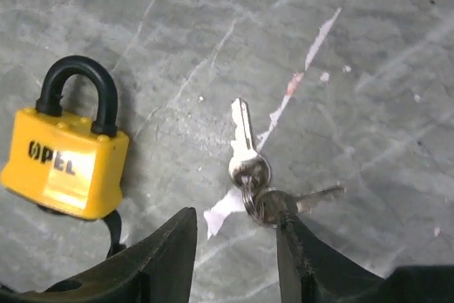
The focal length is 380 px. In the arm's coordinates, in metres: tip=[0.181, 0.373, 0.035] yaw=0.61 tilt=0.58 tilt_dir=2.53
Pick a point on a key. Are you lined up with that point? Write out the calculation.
Key: pixel (274, 202)
Where the gripper would land: (250, 194)
Error right in the image ≈ 0.010 m
Error up in the image ≈ -0.002 m
Image right, in the arm's axes = (cos(yaw), sin(yaw)) = (cos(0.61), sin(0.61)) = (0.820, 0.573)
Image up, in the arm's axes = (-sin(yaw), cos(yaw)) = (-0.573, 0.820)
Move = error right * image right + error up * image up = 0.010 * (0.820, 0.573) + (-0.002) * (-0.573, 0.820) = (0.009, 0.004) m
Target = tip + move = (0.181, 0.373) + (0.009, 0.004) = (0.190, 0.377) m
Distance to move = sqrt(0.009^2 + 0.004^2) = 0.010 m
Lined up (within 0.02 m)? 0.010 < 0.02, so yes
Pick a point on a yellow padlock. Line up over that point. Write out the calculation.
Yellow padlock: pixel (64, 168)
Where the gripper would land: (250, 194)
Error right in the image ≈ -0.071 m
Error up in the image ≈ 0.017 m
Image right, in the arm's axes = (cos(yaw), sin(yaw)) = (cos(0.61), sin(0.61)) = (0.820, 0.573)
Image up, in the arm's axes = (-sin(yaw), cos(yaw)) = (-0.573, 0.820)
Move = error right * image right + error up * image up = -0.071 * (0.820, 0.573) + 0.017 * (-0.573, 0.820) = (-0.068, -0.027) m
Target = tip + move = (0.181, 0.373) + (-0.068, -0.027) = (0.113, 0.346) m
Distance to move = sqrt((-0.068)^2 + (-0.027)^2) = 0.073 m
Lined up already (within 0.02 m)? 0.073 >= 0.02, so no
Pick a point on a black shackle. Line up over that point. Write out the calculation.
Black shackle: pixel (74, 65)
Where the gripper would land: (250, 194)
Error right in the image ≈ -0.069 m
Error up in the image ≈ 0.057 m
Image right, in the arm's axes = (cos(yaw), sin(yaw)) = (cos(0.61), sin(0.61)) = (0.820, 0.573)
Image up, in the arm's axes = (-sin(yaw), cos(yaw)) = (-0.573, 0.820)
Move = error right * image right + error up * image up = -0.069 * (0.820, 0.573) + 0.057 * (-0.573, 0.820) = (-0.089, 0.007) m
Target = tip + move = (0.181, 0.373) + (-0.089, 0.007) = (0.092, 0.380) m
Distance to move = sqrt((-0.089)^2 + 0.007^2) = 0.089 m
Lined up already (within 0.02 m)? 0.089 >= 0.02, so no
